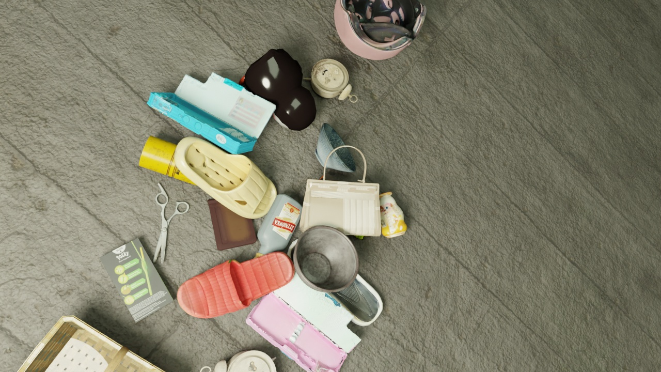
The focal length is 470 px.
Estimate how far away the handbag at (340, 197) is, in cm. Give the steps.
Edges: (346, 145), (346, 235)
True span ≈ 20.2 cm
Span in pixels = 235 − 145 = 90 px
Depth = focal length × true span / span in pixels = 470 × 20.2 / 90 = 105.5 cm
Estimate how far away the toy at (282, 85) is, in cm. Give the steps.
Edges: (257, 59), (314, 119)
True span ≈ 19.1 cm
Span in pixels = √((314 − 257)² + (119 − 59)²) = 83 px
Depth = focal length × true span / span in pixels = 470 × 19.1 / 83 = 108.2 cm
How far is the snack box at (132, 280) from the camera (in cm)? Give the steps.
Edges: (118, 247), (155, 311)
True span ≈ 15.0 cm
Span in pixels = √((155 − 118)² + (311 − 247)²) = 74 px
Depth = focal length × true span / span in pixels = 470 × 15.0 / 74 = 95.3 cm
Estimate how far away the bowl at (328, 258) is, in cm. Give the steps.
Edges: (290, 256), (358, 256)
True span ≈ 14.3 cm
Span in pixels = 358 − 290 = 68 px
Depth = focal length × true span / span in pixels = 470 × 14.3 / 68 = 98.8 cm
